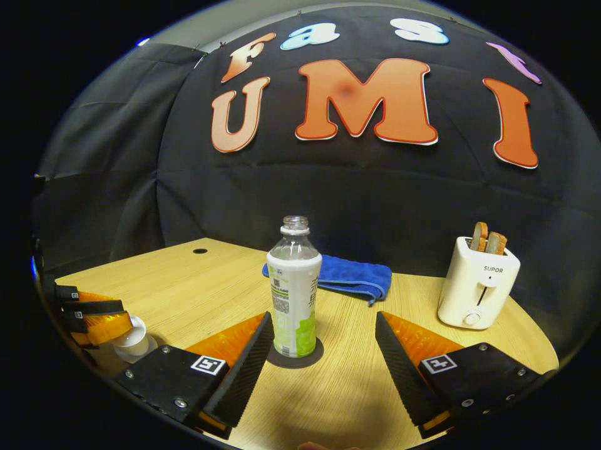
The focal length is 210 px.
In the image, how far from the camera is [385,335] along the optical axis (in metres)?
0.104

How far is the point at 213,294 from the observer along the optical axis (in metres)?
0.376

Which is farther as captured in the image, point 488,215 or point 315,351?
point 488,215

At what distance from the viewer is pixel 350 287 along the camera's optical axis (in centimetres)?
37.9

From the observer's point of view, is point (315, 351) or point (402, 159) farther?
point (402, 159)

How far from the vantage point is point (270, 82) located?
461 mm

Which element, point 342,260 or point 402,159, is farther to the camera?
point 342,260

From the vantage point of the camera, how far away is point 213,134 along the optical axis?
1.975 feet

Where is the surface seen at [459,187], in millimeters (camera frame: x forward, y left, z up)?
(323, -335, 97)

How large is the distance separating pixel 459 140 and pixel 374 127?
19.3 centimetres

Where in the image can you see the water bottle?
[293,287]

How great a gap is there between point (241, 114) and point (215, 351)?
0.671m

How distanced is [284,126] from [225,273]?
456 mm

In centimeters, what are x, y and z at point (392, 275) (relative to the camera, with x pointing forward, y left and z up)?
(45.6, -23.1, -14.8)

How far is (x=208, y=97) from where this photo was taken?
588 mm

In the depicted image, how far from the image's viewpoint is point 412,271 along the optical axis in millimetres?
442

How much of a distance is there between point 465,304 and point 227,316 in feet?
1.320

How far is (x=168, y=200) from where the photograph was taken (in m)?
0.724
